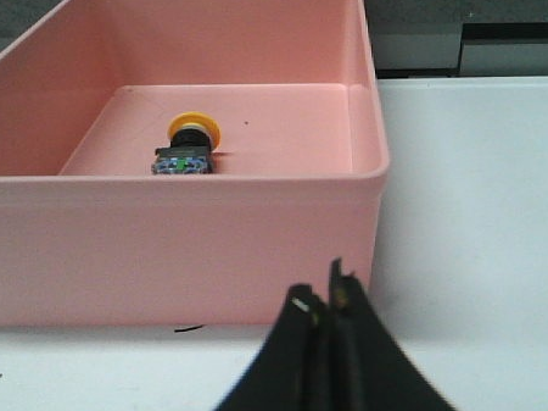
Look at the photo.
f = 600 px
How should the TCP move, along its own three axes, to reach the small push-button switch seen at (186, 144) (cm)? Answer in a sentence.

Measured from the fingertips in the tool frame, the small push-button switch seen at (186, 144) lies 9.6 cm to the left, 6.5 cm down and 30.4 cm forward.

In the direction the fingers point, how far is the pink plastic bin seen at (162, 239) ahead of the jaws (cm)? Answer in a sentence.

The remaining forward travel before the fingers are even with the pink plastic bin seen at (162, 239) is 15.4 cm.

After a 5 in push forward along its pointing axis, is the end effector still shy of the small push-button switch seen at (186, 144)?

yes

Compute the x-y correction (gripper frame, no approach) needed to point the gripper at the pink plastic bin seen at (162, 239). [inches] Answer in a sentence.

The alignment correction needed for the pink plastic bin seen at (162, 239) in the tool frame is 3.0 in to the left and 2.4 in down.

